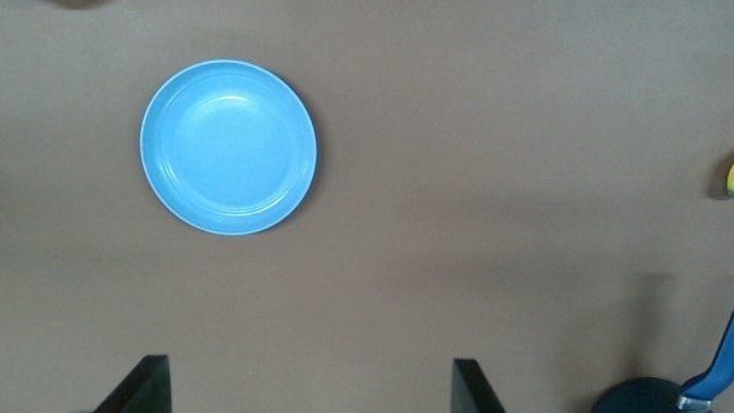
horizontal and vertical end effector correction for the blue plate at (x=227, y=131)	Left 12.3 cm, up 8.8 cm
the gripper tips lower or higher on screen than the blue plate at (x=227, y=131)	Lower
